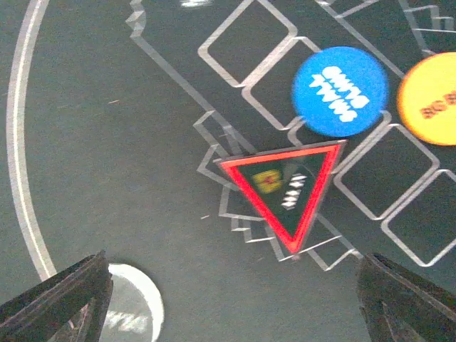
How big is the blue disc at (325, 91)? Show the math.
True size: about 5.1 cm
Edge pixels: (291, 91), (387, 91)
Size in the image = 387 - 291 = 96 px
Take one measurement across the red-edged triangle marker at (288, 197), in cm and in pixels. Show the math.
True size: about 5.4 cm
Edge pixels: (281, 150), (297, 251)
Size in the image = sqrt((297 - 281)^2 + (251 - 150)^2) = 102 px
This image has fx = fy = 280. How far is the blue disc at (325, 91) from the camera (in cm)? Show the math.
Depth = focal length * true size / size in the image = 280 * 5.1 / 96 = 14.9 cm
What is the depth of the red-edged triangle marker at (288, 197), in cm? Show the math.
Depth = focal length * true size / size in the image = 280 * 5.4 / 102 = 14.8 cm
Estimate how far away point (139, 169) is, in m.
0.166
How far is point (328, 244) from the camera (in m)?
0.155
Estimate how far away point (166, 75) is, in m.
0.164
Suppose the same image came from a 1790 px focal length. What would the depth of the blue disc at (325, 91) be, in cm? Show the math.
Depth = focal length * true size / size in the image = 1790 * 5.1 / 96 = 95.1 cm
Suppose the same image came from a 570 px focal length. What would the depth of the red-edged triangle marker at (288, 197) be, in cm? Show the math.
Depth = focal length * true size / size in the image = 570 * 5.4 / 102 = 30.2 cm
